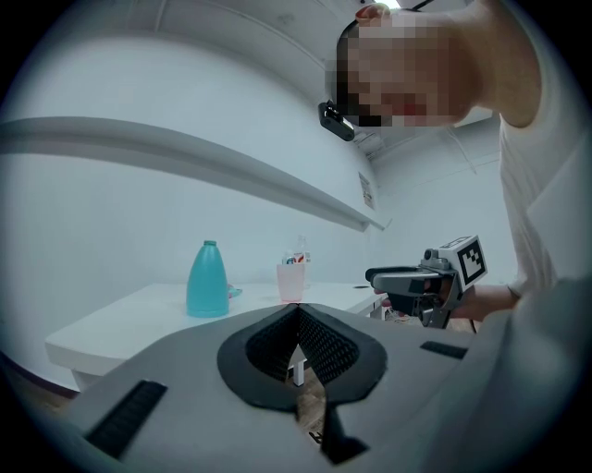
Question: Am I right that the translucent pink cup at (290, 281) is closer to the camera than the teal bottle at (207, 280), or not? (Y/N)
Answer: N

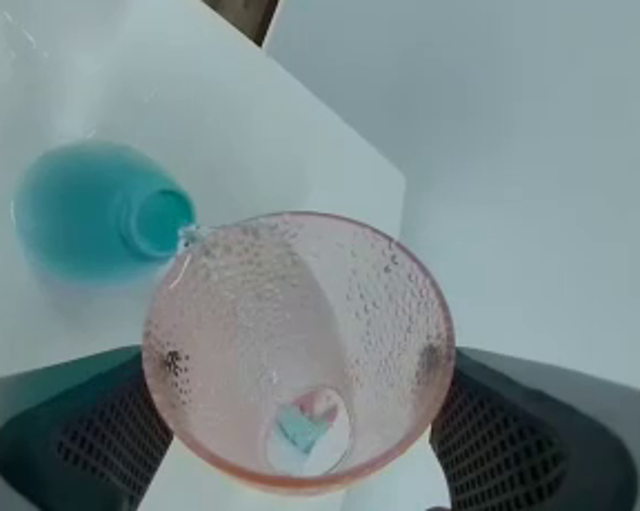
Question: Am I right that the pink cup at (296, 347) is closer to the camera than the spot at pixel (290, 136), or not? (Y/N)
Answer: Y

